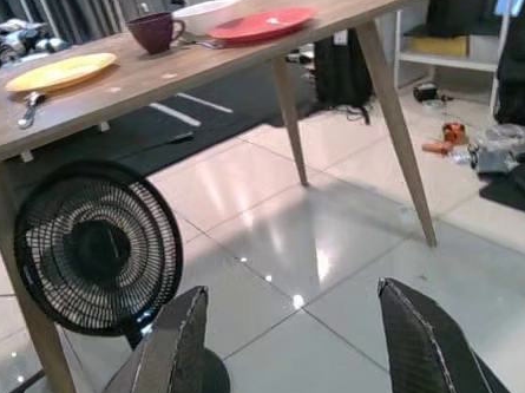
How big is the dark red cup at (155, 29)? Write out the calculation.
Real size ~ 7.9 cm
Endpoints: (140, 44), (171, 15)
Size in the image = sqrt((171 - 140)**2 + (44 - 15)**2) = 42 px
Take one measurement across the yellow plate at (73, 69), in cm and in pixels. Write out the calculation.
Real size ~ 20.9 cm
Endpoints: (8, 90), (116, 57)
Size in the image = sqrt((116 - 8)**2 + (90 - 57)**2) = 113 px
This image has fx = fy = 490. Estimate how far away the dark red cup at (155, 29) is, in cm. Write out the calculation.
Distance from the camera = focal length * real size / size in the image = 490 * 7.9 / 42 = 92.2 cm
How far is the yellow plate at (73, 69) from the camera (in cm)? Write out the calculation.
Distance from the camera = focal length * real size / size in the image = 490 * 20.9 / 113 = 90.6 cm
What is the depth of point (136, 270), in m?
0.86
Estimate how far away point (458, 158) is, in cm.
171.1
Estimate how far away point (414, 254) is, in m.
1.34
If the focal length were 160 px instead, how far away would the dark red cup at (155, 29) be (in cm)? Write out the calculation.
Distance from the camera = focal length * real size / size in the image = 160 * 7.9 / 42 = 30.1 cm
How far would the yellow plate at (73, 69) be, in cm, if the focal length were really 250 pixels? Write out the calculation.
Distance from the camera = focal length * real size / size in the image = 250 * 20.9 / 113 = 46.2 cm
